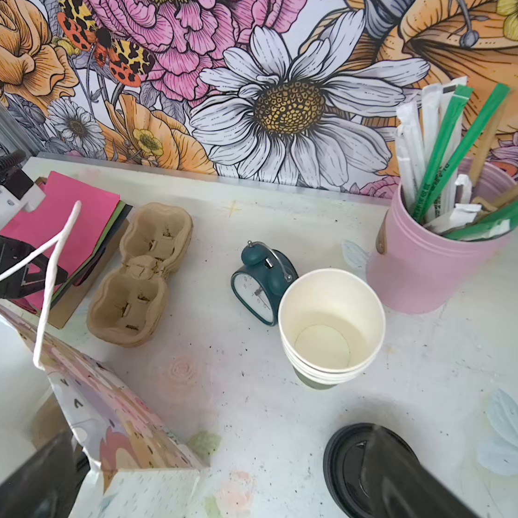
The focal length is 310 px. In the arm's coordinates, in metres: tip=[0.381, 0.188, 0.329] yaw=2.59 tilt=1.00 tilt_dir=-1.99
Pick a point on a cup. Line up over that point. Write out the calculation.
Cup: at (331, 315)
Spot straight below the gripper: (269, 456)
Gap right in the image ≈ 0.079 m
Gap up in the image ≈ 0.116 m
Image right, in the arm's axes = (cos(yaw), sin(yaw)) = (cos(2.59), sin(2.59)) = (-0.852, 0.524)
Image up, in the arm's axes = (-sin(yaw), cos(yaw)) = (-0.524, -0.852)
Move = gap right · image right + gap up · image up = 0.079 · (-0.852, 0.524) + 0.116 · (-0.524, -0.852) = (-0.128, -0.057) m
Target = tip + move = (0.381, 0.188) + (-0.128, -0.057) = (0.253, 0.131) m
Length of the move = √((-0.128)² + (-0.057)²) = 0.140 m
Lined up before the move (within 0.02 m)? 0.140 ≥ 0.02, so no
